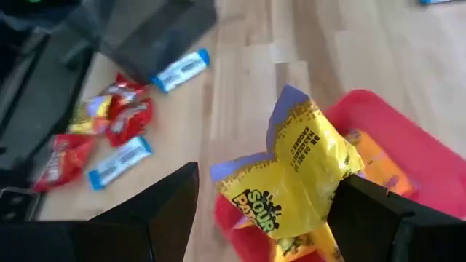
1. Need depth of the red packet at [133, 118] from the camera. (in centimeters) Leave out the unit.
31.6
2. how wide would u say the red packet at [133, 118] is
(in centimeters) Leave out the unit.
4.0
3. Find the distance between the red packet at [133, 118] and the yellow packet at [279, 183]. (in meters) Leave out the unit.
0.274
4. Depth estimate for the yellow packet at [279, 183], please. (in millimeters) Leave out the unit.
95
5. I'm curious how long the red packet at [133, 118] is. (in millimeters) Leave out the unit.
75
